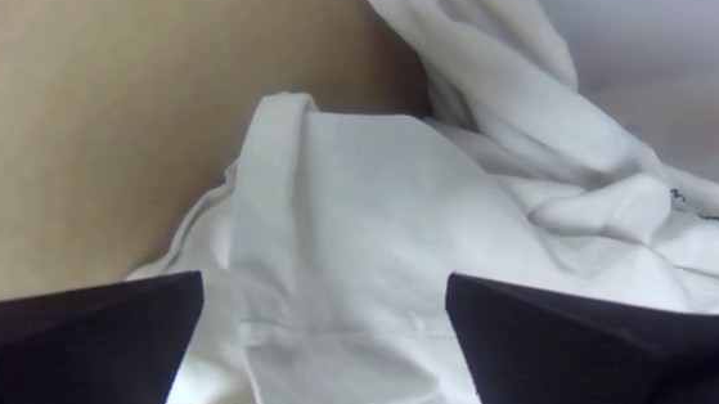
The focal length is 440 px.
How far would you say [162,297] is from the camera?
0.09m

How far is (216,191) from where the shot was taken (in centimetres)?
15.2

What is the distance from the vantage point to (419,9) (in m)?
0.21

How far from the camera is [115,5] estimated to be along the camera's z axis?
0.12 metres

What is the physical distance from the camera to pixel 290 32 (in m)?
0.18

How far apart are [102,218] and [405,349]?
4.27 inches

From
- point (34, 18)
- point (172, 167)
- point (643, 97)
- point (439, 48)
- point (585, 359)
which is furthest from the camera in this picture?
point (643, 97)

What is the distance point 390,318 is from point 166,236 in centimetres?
8.0

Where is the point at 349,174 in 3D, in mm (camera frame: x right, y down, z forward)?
(-3, -9, 150)

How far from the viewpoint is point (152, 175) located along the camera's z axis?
13.5cm

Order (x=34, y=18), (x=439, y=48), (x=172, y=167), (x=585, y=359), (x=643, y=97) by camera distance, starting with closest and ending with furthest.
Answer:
(x=585, y=359) < (x=34, y=18) < (x=172, y=167) < (x=439, y=48) < (x=643, y=97)

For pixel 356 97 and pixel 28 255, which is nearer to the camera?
pixel 28 255

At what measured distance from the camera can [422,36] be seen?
21.8 centimetres

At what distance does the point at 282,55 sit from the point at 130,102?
74 millimetres

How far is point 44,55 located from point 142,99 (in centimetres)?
3.7

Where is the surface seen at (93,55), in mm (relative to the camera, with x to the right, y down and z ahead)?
(-84, -45, 117)

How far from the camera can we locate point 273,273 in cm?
12.6

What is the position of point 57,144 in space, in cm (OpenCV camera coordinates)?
(-8.9, -1.6, 10.9)

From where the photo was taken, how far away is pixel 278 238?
5.04 inches

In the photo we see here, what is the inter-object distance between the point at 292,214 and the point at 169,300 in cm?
5.2

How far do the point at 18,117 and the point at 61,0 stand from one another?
0.133 feet

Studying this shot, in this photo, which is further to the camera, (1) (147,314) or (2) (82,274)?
(2) (82,274)

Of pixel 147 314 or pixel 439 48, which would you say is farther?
pixel 439 48
